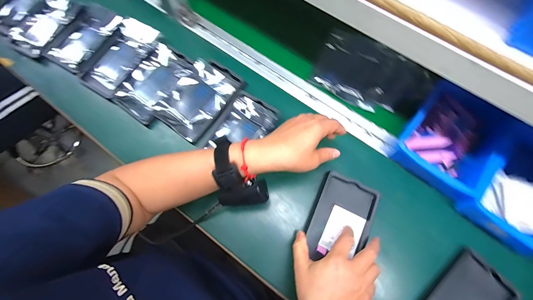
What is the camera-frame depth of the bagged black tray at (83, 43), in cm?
53.4
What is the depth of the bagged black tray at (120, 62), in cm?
52.1
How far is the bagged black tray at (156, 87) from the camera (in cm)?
50.0
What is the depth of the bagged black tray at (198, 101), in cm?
48.4
